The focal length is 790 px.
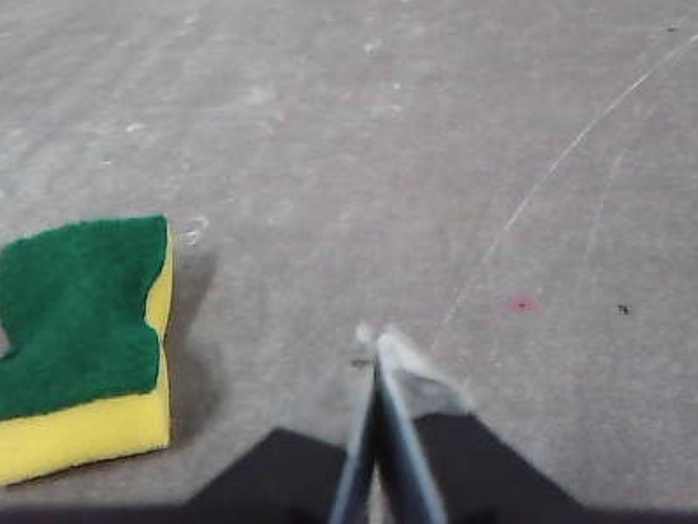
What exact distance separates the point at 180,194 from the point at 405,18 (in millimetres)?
228

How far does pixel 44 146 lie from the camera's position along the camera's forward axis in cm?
46.4

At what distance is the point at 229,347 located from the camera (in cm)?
31.1

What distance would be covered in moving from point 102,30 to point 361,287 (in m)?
0.387

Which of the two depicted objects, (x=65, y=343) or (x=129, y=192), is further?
(x=129, y=192)

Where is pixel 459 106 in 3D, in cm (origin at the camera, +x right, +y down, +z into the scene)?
(6.1, -8.6, 43.0)

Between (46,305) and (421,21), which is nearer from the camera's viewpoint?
(46,305)

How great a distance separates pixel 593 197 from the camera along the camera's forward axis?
0.347m

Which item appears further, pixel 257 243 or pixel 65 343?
pixel 257 243

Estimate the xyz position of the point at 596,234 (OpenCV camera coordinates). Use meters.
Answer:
(0.104, -0.011, 0.328)

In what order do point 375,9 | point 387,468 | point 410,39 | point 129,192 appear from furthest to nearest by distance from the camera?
point 375,9
point 410,39
point 129,192
point 387,468

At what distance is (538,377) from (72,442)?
0.507ft

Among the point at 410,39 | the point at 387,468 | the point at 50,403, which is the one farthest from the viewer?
the point at 410,39

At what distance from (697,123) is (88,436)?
1.000 ft

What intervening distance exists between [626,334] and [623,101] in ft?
0.567

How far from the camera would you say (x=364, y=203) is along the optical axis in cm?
37.2

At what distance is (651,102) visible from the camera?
40.3 cm

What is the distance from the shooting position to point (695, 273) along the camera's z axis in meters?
0.302

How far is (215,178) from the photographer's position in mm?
409

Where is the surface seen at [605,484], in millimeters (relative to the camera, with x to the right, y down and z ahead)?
(77, 66, 240)

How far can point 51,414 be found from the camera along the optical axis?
0.254 meters

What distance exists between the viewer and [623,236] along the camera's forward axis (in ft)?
1.067

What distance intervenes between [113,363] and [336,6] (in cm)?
38.7
